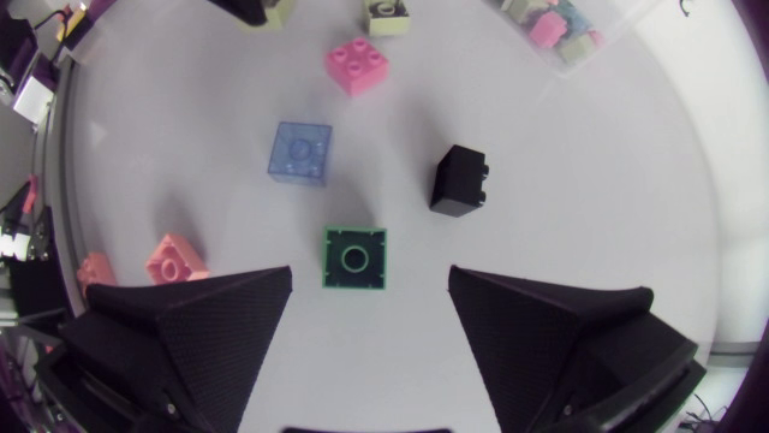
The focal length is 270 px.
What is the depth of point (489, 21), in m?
0.21
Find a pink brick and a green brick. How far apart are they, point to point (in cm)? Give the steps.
Pink brick: pixel (356, 64), depth ≈ 15.9 cm
Green brick: pixel (353, 244), depth ≈ 13.7 cm
Difference across the image ≈ 10.9 cm
Depth difference = 15.9 - 13.7 = 2.2 cm
Straight-line distance = √(difference across the image² + depth difference²) = √(10.9² + 2.2²) = 11.1 cm
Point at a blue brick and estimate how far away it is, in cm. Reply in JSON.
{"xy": [303, 140], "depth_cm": 14.6}
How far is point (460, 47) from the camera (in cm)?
19.4
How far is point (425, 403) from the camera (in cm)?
13.8
